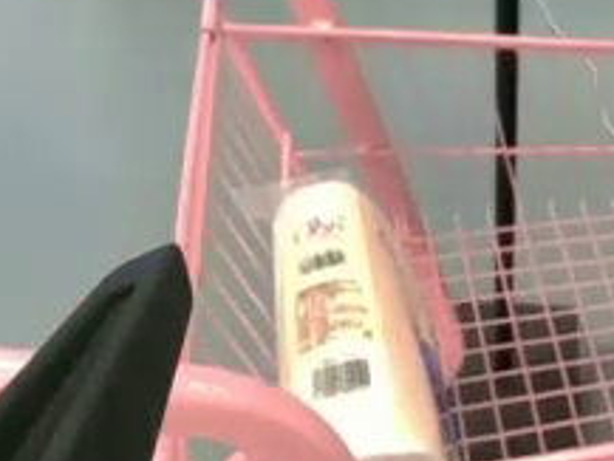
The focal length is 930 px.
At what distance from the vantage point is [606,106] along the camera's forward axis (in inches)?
67.74

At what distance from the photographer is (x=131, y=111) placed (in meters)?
1.860

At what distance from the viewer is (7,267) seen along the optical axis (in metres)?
1.611

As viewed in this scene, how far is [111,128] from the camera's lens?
1.830 metres

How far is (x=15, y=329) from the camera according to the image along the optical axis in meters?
1.515

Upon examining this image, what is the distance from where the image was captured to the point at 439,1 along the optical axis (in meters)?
2.063

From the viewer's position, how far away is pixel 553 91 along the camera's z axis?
5.778 feet

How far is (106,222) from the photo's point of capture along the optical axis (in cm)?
165.8

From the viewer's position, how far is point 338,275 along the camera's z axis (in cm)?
50.4
